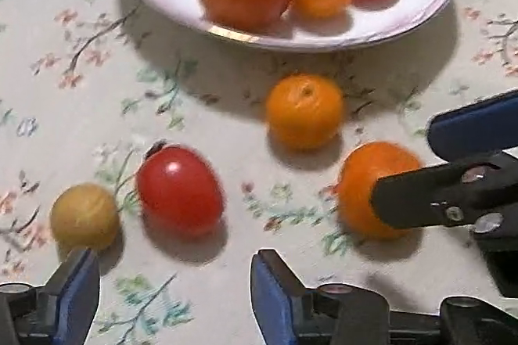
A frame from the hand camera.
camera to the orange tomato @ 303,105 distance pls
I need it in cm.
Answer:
22.9 centimeters
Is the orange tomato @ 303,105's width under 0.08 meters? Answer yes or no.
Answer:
yes
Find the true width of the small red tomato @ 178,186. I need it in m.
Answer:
0.034 meters
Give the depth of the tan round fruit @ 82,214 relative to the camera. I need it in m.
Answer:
0.205 meters
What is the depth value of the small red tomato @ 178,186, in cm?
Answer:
20.7 centimeters
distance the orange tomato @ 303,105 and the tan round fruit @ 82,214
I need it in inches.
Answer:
3.8 inches
